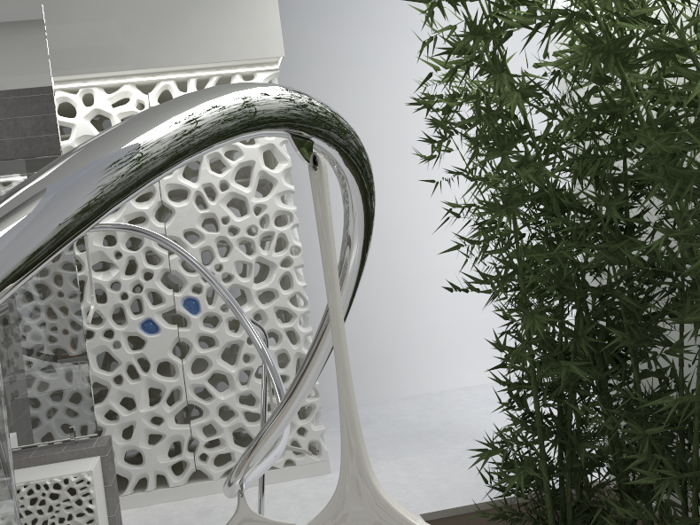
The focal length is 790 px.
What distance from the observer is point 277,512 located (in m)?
5.33

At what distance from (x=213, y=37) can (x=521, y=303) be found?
10.7 ft

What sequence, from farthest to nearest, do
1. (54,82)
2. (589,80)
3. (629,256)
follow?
(54,82), (629,256), (589,80)

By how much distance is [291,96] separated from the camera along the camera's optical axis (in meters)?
0.87

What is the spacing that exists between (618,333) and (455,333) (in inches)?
217

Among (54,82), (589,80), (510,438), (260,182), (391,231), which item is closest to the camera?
(589,80)

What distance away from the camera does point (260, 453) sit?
8.19 ft

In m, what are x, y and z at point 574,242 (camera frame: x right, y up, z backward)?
(0.93, 0.08, -3.28)

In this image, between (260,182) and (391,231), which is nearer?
(260,182)

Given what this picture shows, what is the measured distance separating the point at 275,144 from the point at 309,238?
2428mm

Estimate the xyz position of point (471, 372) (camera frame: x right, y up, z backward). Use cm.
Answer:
(133, -119, -863)

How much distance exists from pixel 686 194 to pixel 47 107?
2.70m

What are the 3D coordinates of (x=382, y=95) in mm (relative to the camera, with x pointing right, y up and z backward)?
(348, 1801, -8428)

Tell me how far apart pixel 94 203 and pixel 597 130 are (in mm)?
3109

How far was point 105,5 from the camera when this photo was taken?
5.34 m

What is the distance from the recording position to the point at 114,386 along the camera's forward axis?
5.78m

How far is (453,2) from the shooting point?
3100 millimetres

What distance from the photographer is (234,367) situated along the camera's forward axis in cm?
595

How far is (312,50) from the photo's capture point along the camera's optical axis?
27.2 feet

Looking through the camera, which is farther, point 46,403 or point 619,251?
point 46,403

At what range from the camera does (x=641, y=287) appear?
3.38 meters

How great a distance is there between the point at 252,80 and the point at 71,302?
9.58 feet
